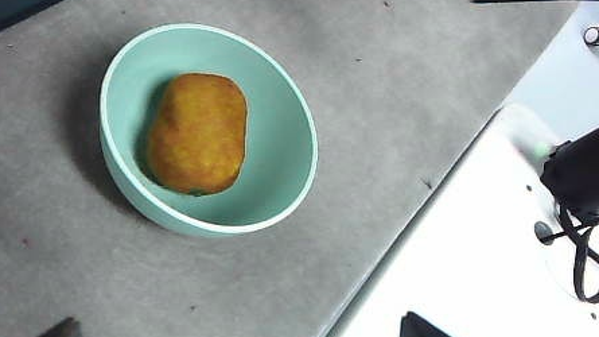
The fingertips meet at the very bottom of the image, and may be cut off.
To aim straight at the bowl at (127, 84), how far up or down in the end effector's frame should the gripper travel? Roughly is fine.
Up by 6 mm.
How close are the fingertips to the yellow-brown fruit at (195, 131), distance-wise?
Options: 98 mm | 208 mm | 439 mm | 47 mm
208 mm
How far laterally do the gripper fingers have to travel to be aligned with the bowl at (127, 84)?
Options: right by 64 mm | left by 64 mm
left by 64 mm
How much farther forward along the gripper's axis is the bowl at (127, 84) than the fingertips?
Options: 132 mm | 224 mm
224 mm
